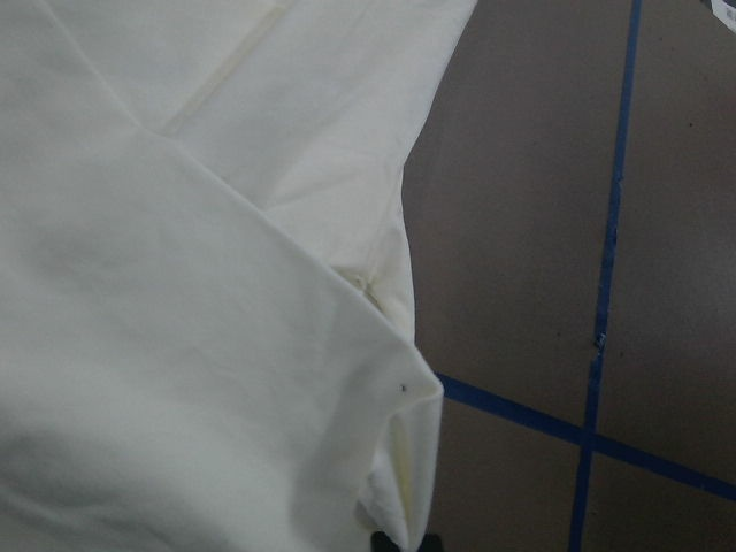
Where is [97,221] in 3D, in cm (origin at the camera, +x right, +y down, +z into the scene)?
(-10.3, -2.2, 20.3)

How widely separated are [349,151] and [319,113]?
0.022 metres

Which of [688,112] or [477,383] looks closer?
[477,383]

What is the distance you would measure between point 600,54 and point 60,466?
413 millimetres

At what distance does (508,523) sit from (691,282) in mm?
238

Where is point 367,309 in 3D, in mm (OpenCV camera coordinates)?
(0, 12, 209)

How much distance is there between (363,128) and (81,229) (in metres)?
0.135

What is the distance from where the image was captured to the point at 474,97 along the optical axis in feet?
1.046

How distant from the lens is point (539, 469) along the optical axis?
29.0 centimetres

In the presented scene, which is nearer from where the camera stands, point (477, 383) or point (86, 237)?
point (86, 237)

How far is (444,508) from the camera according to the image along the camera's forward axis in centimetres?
25.6

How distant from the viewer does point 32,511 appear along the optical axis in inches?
6.91

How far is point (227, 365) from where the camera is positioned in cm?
21.8

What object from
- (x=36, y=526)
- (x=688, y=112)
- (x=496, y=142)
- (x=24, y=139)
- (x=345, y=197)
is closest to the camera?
(x=36, y=526)

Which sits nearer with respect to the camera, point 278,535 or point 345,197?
point 278,535

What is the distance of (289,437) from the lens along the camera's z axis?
0.686ft

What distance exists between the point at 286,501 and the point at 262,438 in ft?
0.082

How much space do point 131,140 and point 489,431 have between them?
217 millimetres

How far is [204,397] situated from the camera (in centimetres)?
20.9

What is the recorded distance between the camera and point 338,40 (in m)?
0.267

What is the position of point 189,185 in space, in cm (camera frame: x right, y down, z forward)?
(-7.5, -3.9, 22.5)

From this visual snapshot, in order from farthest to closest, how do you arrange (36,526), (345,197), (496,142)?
(496,142), (345,197), (36,526)

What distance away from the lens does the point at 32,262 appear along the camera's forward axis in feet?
0.620
